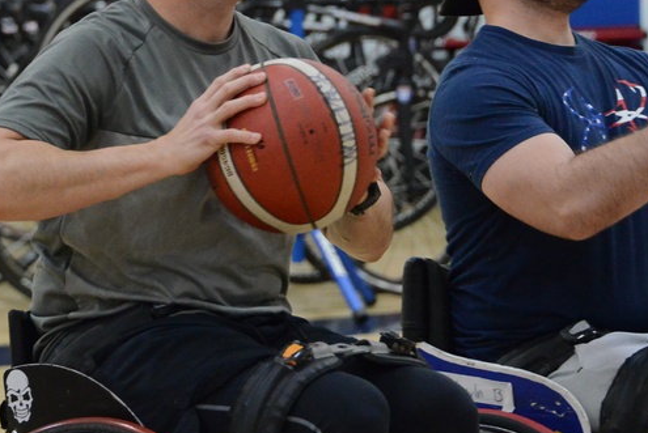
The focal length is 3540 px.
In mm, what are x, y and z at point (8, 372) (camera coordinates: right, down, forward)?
(-415, 205, 4670)

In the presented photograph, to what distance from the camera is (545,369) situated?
5259 millimetres

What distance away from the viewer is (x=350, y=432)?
433 cm

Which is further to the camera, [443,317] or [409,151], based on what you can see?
[409,151]

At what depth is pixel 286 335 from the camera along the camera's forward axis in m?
4.89

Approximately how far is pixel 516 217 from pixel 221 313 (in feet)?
2.11

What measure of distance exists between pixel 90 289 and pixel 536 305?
86 cm

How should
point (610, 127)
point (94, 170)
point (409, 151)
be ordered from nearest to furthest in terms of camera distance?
point (94, 170) → point (610, 127) → point (409, 151)

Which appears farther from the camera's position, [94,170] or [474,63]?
[474,63]

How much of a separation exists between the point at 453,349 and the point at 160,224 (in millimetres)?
900

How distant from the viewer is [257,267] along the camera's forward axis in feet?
16.0

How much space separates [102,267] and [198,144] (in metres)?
0.41

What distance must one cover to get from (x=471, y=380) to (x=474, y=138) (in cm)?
36

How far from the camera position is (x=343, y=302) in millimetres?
13496

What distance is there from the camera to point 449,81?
17.9ft

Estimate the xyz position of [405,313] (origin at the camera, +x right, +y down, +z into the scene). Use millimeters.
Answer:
(126, 150, 5494)

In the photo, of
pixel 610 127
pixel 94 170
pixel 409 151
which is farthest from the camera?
pixel 409 151

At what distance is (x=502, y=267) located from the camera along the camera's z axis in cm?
536

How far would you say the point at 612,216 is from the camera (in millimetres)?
4978

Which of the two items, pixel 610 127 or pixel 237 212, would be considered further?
pixel 610 127

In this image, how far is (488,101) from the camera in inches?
207

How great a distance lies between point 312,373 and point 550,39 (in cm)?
131

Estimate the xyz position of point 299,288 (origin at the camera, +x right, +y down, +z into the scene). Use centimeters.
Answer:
(-10, 29, 1414)
